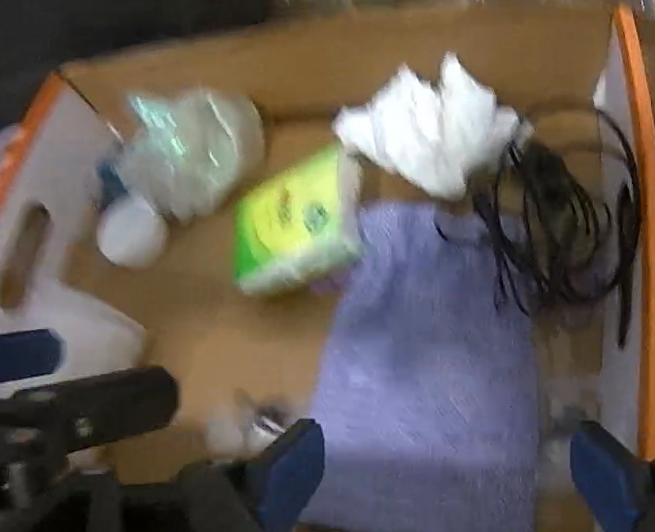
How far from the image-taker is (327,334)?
0.874 feet

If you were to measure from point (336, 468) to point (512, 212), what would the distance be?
0.135 m

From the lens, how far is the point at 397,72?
292 mm

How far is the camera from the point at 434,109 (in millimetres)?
268

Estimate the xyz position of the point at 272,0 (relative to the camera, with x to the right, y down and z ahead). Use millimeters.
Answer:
(-47, -190, 396)

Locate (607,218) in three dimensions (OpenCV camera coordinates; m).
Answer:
(0.119, -0.022, 0.233)

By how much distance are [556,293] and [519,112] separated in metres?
0.107

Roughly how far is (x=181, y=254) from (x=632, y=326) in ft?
0.764

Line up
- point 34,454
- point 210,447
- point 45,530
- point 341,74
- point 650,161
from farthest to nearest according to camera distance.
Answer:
point 341,74, point 210,447, point 650,161, point 34,454, point 45,530

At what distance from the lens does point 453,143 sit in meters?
0.264

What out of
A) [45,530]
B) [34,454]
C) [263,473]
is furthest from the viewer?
[34,454]

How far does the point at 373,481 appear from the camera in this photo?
0.735 ft

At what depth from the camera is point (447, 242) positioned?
246mm

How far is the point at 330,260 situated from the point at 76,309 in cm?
13.2

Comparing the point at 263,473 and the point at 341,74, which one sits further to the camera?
the point at 341,74

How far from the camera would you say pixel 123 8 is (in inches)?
12.06

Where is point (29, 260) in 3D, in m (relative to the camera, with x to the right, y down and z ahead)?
(-0.181, -0.005, 0.323)

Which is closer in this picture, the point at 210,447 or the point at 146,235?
the point at 210,447

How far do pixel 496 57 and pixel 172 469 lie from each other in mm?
253

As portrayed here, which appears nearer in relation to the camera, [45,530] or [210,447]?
[45,530]

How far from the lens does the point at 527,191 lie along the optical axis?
25.4 cm

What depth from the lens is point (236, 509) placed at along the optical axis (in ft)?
0.258

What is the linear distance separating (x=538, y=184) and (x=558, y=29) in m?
0.075
